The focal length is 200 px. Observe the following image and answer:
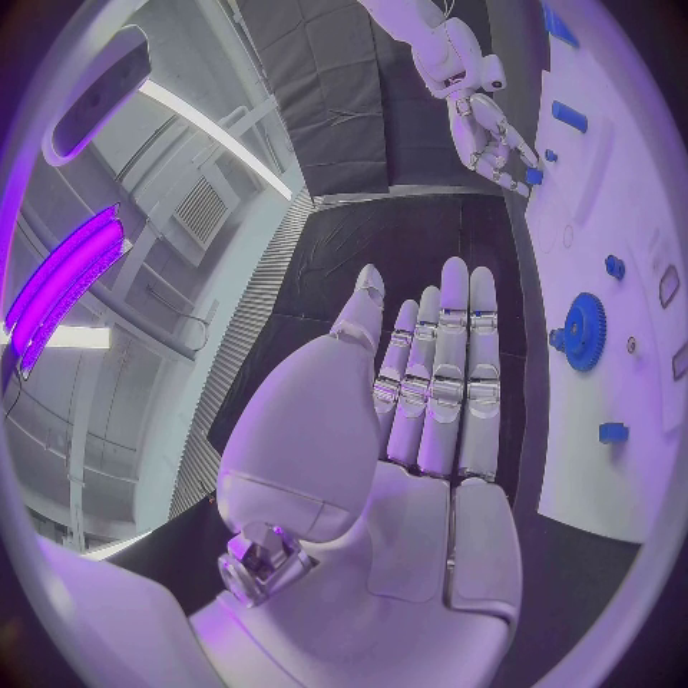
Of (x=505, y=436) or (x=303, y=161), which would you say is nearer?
(x=505, y=436)

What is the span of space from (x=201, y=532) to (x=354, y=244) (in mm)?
1390

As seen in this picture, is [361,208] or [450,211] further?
[361,208]

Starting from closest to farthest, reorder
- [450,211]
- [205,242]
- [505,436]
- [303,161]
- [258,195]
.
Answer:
[505,436], [450,211], [303,161], [205,242], [258,195]

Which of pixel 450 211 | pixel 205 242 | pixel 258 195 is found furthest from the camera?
pixel 258 195

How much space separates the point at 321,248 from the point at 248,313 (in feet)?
2.182

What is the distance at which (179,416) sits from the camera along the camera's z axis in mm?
1303

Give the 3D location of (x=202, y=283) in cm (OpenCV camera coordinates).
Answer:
(-167.4, -59.0, 183.5)

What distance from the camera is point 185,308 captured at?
1758mm

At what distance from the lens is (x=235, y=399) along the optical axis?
0.996 m

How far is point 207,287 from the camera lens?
5.797 ft

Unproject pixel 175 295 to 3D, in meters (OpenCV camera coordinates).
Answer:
(-1.897, -0.448, 1.618)

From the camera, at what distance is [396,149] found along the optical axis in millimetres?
913

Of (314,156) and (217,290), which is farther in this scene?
(217,290)

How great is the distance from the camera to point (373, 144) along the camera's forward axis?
2.896ft

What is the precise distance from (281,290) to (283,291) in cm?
1.9

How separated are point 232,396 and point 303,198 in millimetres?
1451

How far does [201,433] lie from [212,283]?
4.192ft

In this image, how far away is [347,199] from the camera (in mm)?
1236

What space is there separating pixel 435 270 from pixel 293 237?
1.067 meters

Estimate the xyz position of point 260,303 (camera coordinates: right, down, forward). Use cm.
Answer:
(-62.4, -25.0, 129.2)

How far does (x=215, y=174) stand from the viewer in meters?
1.477

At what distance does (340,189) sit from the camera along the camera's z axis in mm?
1173
